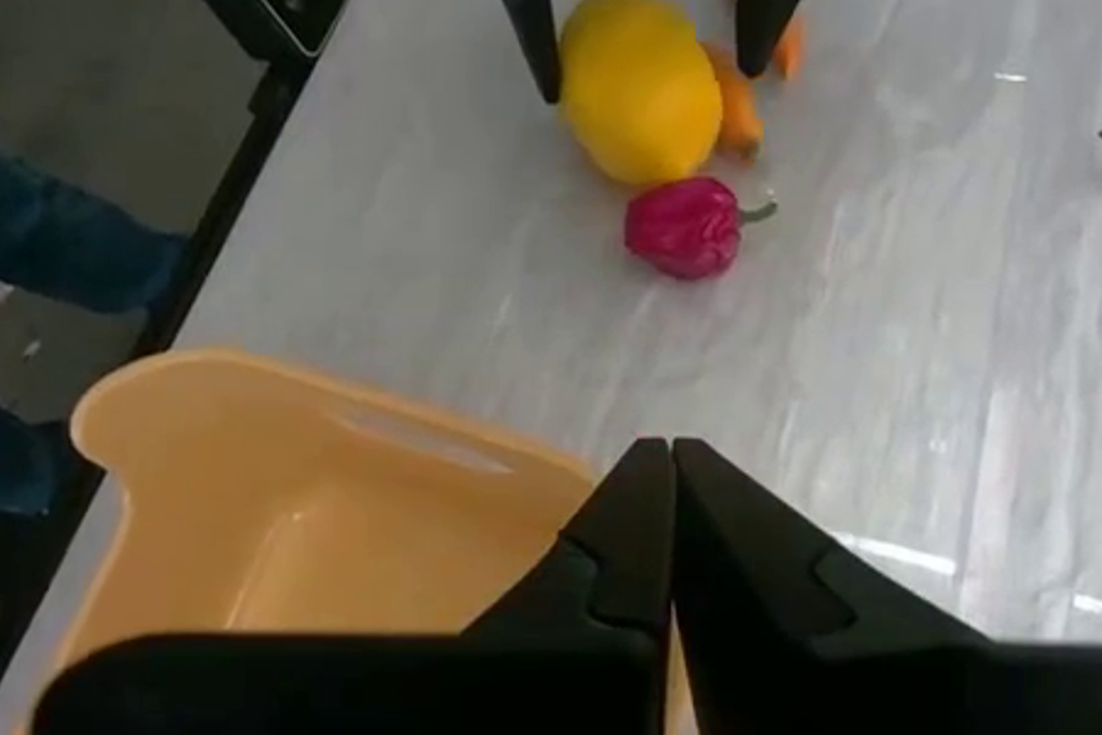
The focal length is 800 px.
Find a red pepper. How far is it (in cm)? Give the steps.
Position in the image: (682, 216)
Edges: (630, 201), (738, 246)
Apparent span = √((738 - 630)² + (246 - 201)²) = 117 px
True span ≈ 3.6 cm
Distance = focal length · true span / apparent span = 800 · 3.6 / 117 = 24.6 cm
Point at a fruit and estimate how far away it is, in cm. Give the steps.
Position in the image: (637, 96)
Edges: (564, 85), (718, 85)
Apparent span = 718 - 564 = 154 px
True span ≈ 4.7 cm
Distance = focal length · true span / apparent span = 800 · 4.7 / 154 = 24.4 cm
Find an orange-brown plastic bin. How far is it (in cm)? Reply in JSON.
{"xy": [339, 510], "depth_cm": 24.2}
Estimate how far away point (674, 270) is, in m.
0.250
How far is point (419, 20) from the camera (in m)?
0.315
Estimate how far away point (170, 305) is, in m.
0.285
